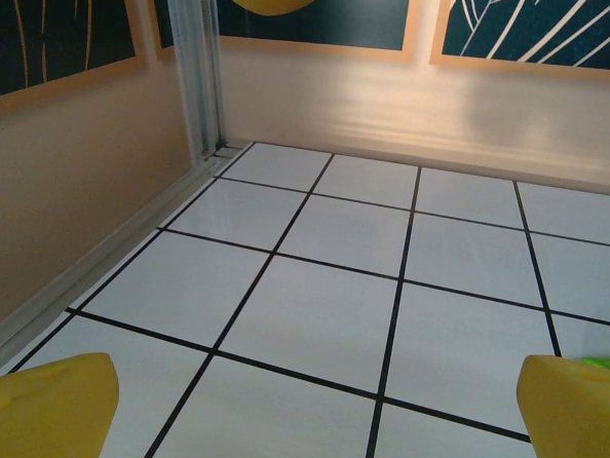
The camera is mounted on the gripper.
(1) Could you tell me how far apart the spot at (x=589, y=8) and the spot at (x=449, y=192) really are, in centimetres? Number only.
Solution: 20.9
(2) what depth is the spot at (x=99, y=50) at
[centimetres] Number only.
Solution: 36.2
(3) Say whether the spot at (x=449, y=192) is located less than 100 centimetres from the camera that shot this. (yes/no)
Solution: yes
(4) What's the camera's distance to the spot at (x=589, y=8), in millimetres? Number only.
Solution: 369
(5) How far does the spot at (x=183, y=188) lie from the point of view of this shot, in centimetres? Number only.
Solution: 41.1
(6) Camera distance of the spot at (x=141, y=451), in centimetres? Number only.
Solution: 19.3
